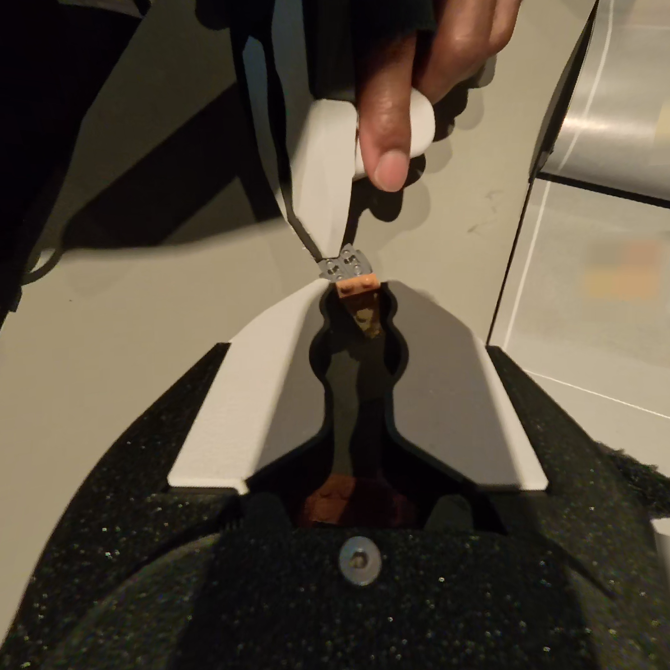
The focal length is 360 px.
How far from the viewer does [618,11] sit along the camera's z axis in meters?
0.150

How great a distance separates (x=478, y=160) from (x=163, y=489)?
18.0cm

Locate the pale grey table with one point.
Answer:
(113,346)

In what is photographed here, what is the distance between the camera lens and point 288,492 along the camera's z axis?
0.241 ft

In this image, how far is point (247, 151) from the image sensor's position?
189mm

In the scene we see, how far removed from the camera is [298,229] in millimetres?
149

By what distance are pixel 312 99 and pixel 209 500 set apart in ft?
0.359

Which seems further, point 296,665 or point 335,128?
point 335,128

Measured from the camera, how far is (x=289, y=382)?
0.279ft

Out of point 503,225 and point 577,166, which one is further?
point 503,225

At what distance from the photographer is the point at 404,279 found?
0.162 meters

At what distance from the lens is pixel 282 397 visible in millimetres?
81

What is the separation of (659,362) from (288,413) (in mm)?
147

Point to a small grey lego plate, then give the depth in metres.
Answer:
[346, 262], 0.143 metres

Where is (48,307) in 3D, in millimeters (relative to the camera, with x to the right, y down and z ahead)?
(-139, -14, 186)

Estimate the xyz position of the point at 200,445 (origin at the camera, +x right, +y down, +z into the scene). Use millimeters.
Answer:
(-25, 21, 72)

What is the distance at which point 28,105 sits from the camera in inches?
7.28

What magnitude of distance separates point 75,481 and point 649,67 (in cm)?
28.4
